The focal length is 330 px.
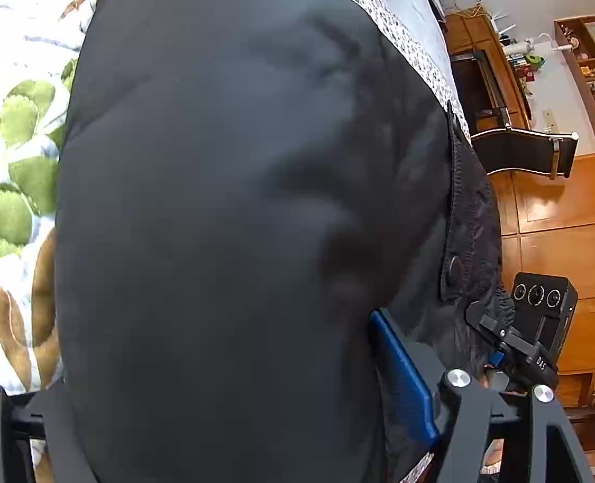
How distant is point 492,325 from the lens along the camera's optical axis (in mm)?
224

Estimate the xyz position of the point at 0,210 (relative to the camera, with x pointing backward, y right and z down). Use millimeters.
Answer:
(-72, -94, -9)

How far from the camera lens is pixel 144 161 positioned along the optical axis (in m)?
0.059

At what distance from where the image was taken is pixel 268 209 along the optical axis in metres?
0.064

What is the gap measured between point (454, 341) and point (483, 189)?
11.2 cm

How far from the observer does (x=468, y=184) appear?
0.182 meters

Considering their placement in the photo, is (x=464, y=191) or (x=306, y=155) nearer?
(x=306, y=155)

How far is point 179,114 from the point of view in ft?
0.207

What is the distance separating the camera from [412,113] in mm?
133

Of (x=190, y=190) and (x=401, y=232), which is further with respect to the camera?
(x=401, y=232)

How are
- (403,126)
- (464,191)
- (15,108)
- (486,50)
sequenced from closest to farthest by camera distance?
1. (15,108)
2. (403,126)
3. (464,191)
4. (486,50)

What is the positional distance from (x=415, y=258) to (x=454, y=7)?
2423mm

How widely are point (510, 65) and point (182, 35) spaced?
232.1cm

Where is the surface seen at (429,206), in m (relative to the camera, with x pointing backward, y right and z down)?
(-0.141, 0.061, -0.015)

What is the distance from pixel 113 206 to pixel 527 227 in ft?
6.153

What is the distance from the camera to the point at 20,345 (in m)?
0.072

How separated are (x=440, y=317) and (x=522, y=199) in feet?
5.719

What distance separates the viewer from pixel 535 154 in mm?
1130

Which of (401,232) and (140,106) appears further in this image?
(401,232)

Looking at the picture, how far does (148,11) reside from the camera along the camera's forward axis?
0.078 metres

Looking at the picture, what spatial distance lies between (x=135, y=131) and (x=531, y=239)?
1875 mm

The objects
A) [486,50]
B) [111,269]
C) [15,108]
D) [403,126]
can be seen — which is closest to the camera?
[111,269]

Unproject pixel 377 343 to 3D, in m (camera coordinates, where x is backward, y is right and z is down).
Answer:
(-0.094, 0.025, 0.031)
